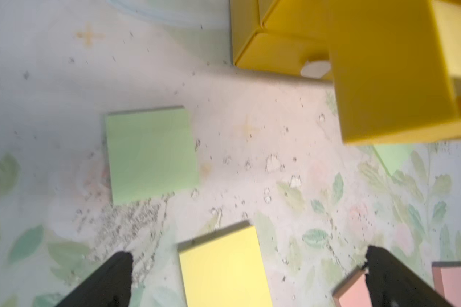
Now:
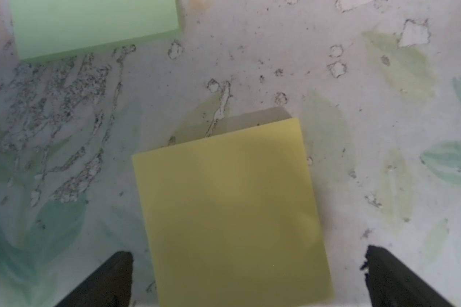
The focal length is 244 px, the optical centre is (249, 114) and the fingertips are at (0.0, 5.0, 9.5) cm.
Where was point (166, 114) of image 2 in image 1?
[190, 228]
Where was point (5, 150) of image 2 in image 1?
[92, 261]
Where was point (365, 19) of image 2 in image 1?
[277, 176]
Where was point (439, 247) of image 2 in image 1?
[312, 280]
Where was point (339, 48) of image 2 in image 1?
[267, 189]
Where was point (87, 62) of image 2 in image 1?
[147, 203]
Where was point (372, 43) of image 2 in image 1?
[280, 186]
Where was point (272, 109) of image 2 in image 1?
[241, 221]
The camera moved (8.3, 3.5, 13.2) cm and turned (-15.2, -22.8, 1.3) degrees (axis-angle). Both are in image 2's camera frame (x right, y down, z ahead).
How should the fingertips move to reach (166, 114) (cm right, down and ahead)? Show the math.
Same point in image 1: (190, 228)
Lens distortion: small
Corrected for the turn = (190, 228) rotated by (15.2, 22.8, -1.3) degrees = (292, 155)
Shift in x = 292 - 166 = 126 px
Pixels from centre = 292 - 249 = 43 px
Depth = (focal length * move right - pixels from centre * move ahead) / shift = (244 * 8.3 - 43 * 13.2) / 126 = (2025.2 - 567.6) / 126 = 1457.6 / 126 = 11.6 cm
Right of the camera = (x - centre x) * depth / focal length = (166 - 249) * 11.6 / 244 = -3.9 cm
Down from the camera = (y - centre y) * depth / focal length = (114 - 114) * 11.6 / 244 = 0.0 cm
Offset = (right, down, depth) - fingertips = (-3.9, 0.0, 11.6) - (0.0, 5.0, 9.5) = (-3.9, -5.0, 2.1) cm
Between the fingers? no
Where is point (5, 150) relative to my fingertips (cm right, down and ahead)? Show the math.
Same point in image 1: (92, 261)
Lens distortion: small
Corrected for the turn = (92, 261) rotated by (15.2, 22.8, -1.3) degrees = (217, 171)
Shift in x = 217 - 5 = 212 px
Pixels from centre = 217 - 249 = -32 px
Depth = (focal length * move right - pixels from centre * move ahead) / shift = (244 * 8.3 - (-32) * 13.2) / 212 = (2025.2 - (-422.4)) / 212 = 2447.6 / 212 = 11.5 cm
Right of the camera ~ -11.5 cm
Down from the camera ~ 1.5 cm
Offset = (right, down, depth) - fingertips = (-11.5, 1.5, 11.5) - (0.0, 5.0, 9.5) = (-11.5, -3.5, 2.0) cm
Between the fingers? no
